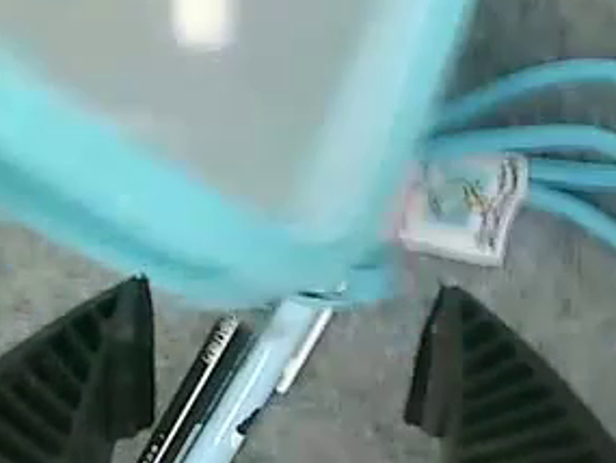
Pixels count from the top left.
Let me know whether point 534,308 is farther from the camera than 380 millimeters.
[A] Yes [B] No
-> B
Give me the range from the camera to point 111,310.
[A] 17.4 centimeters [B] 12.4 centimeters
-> B
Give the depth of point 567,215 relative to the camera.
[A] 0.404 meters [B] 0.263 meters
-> B
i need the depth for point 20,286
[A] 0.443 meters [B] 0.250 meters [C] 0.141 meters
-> B
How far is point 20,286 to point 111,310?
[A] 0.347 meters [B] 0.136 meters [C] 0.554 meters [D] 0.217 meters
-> B
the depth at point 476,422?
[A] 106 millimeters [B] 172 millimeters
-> A
